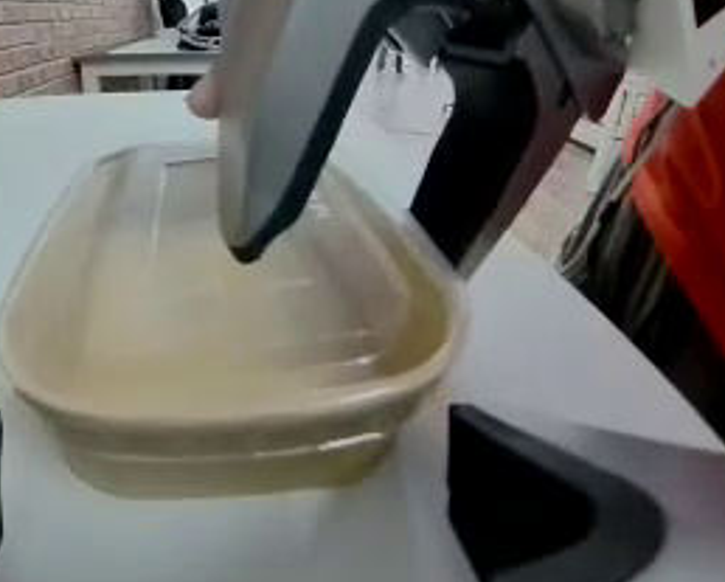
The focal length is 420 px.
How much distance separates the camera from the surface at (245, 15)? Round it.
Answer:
In this image, the depth of the surface at (245, 15) is roughly 11 cm.
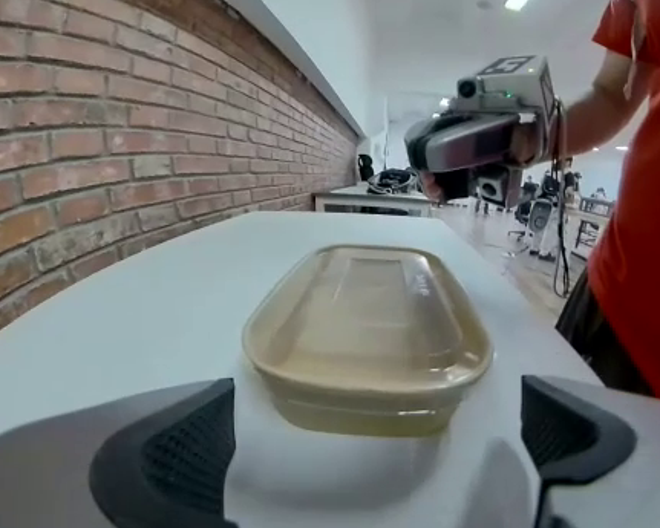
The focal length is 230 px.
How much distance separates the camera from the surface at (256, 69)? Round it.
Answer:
In this image, the depth of the surface at (256, 69) is roughly 80 cm.
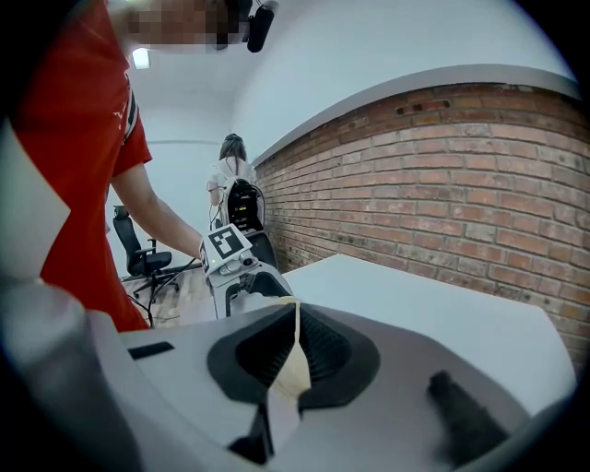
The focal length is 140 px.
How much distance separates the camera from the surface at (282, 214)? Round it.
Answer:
In this image, the depth of the surface at (282, 214) is roughly 124 cm.
